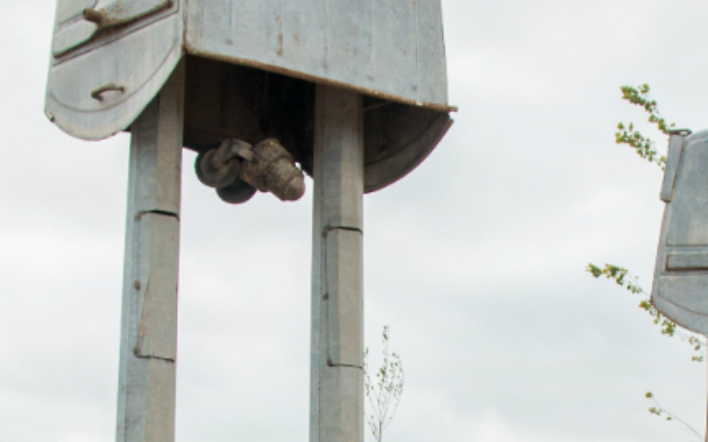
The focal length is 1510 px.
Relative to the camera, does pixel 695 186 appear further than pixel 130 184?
Yes

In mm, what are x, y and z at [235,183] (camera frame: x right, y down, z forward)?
(-567, -183, 7341)

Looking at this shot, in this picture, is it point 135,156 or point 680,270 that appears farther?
point 680,270

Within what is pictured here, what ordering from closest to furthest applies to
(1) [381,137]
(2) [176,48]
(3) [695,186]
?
1. (2) [176,48]
2. (1) [381,137]
3. (3) [695,186]

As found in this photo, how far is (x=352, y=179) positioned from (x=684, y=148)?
286 centimetres

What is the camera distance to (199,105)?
25.0 ft

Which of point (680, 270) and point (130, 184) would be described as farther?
point (680, 270)

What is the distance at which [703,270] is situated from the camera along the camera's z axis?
8.71 meters

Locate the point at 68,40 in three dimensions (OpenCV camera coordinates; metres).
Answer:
(-1.27, -0.81, 6.86)

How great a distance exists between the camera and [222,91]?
25.3 ft

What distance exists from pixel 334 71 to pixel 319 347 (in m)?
1.23

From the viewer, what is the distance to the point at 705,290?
8668 mm

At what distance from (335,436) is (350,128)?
1448 mm

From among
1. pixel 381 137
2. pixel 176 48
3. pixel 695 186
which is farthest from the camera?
pixel 695 186

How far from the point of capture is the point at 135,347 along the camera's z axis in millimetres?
6405

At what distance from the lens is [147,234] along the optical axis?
21.3 ft

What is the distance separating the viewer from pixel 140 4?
6475 millimetres

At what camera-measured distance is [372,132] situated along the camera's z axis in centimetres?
759

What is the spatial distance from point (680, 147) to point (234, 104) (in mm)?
2909

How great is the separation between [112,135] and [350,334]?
4.45 ft

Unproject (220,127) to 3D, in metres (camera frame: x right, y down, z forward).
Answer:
(-0.67, -0.47, 7.68)

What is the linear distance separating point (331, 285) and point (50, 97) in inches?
59.3

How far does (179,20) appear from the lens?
20.5 ft
